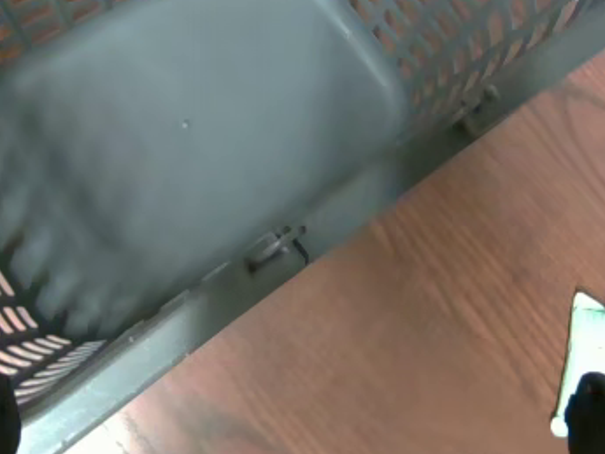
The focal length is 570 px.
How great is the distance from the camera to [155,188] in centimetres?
45.5

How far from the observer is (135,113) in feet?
1.519

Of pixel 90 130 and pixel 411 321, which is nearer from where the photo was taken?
pixel 90 130

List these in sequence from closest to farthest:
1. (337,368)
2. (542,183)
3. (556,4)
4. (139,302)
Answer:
(556,4), (139,302), (337,368), (542,183)

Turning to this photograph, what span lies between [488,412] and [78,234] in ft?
1.231

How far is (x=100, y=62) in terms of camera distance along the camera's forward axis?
464 mm

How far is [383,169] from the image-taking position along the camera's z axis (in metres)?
0.233

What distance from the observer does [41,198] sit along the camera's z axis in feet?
1.432

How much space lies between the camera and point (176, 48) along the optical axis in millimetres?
479

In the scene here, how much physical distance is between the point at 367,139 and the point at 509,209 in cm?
15.9

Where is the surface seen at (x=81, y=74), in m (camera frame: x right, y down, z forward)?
(-0.182, -0.126, 0.459)

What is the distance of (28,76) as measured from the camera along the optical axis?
17.72 inches

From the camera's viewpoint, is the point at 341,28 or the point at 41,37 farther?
the point at 341,28

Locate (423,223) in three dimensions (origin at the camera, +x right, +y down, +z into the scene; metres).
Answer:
(0.111, -0.004, 0.527)

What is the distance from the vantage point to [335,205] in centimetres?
22.7

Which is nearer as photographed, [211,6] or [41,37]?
[41,37]

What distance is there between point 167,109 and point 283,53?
0.374 ft

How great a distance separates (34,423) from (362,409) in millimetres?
337

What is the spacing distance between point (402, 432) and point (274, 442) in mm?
109

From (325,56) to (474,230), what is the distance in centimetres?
21.0

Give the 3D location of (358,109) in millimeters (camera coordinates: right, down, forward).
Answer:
(49, -104, 501)

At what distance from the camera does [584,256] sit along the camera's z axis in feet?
1.792

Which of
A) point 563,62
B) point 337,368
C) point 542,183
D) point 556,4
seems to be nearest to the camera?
point 563,62
